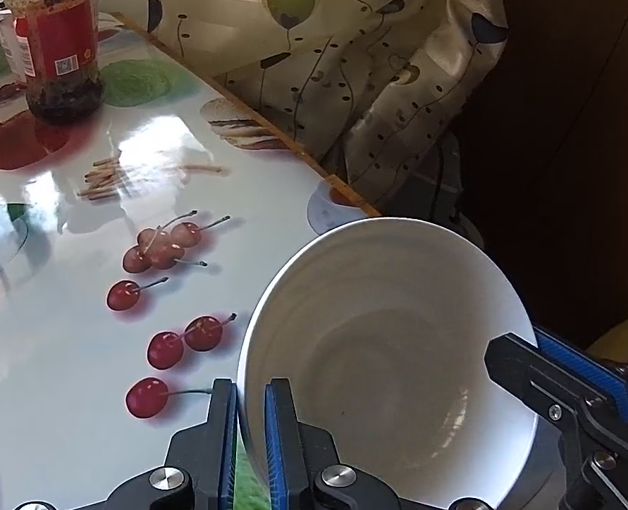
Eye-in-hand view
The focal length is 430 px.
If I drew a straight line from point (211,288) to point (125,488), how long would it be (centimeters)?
roughly 15.8 cm

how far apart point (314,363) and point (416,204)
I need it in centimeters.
roughly 50.6 cm

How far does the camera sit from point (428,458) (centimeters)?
roughly 15.8 cm

